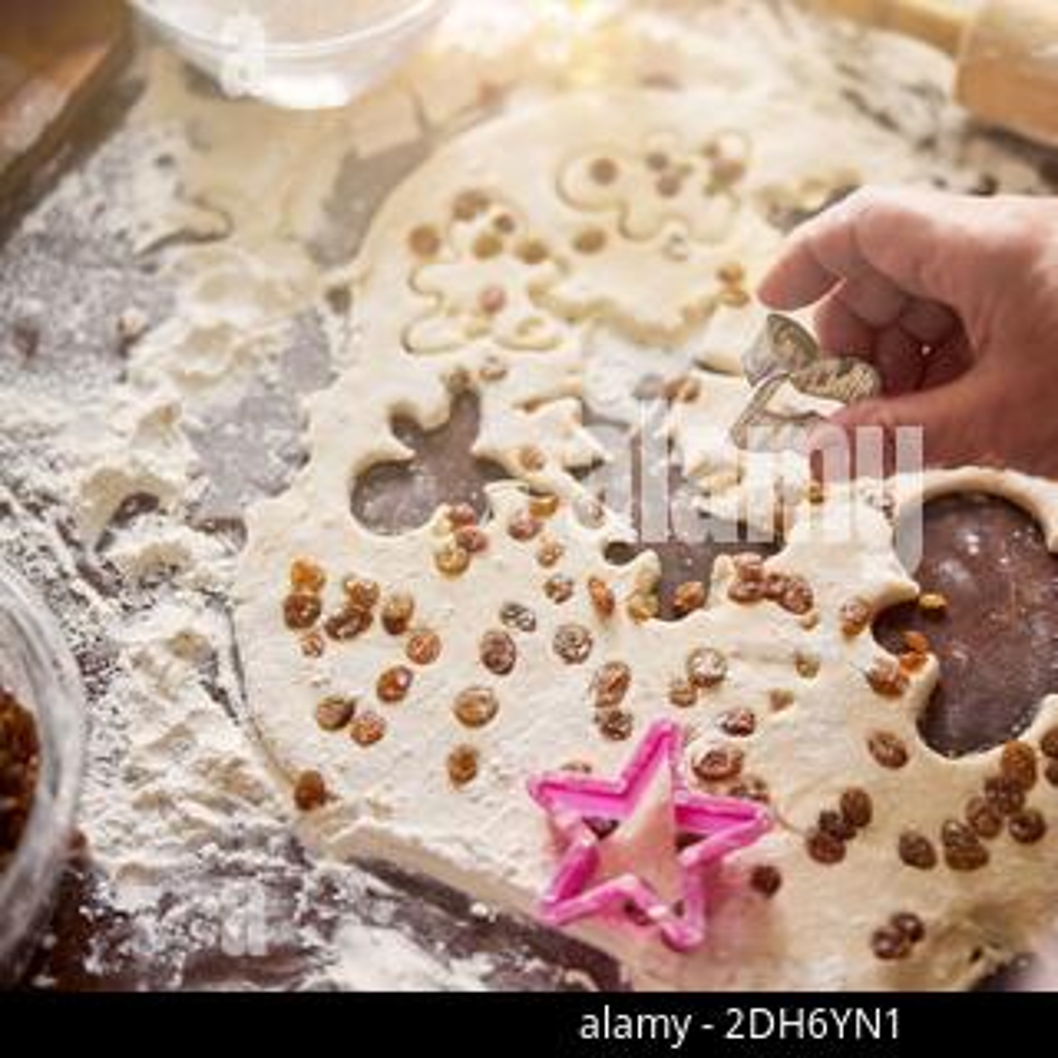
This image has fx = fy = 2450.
### Depth reading at the pink star cookie cutter seen at column 623, row 805?
31 inches.

### Would you say the spot at column 990, row 378 is behind the spot at column 705, row 61, depth-wise, from the camera's view? Write 1 for yes and 0 for no.
0

### What's the straight distance from the pink star cookie cutter seen at column 623, row 805 over to the spot at column 652, row 97?
12 inches.

